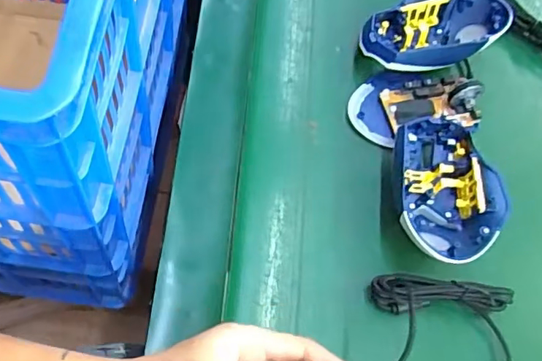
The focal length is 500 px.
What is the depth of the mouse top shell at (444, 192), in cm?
38.4
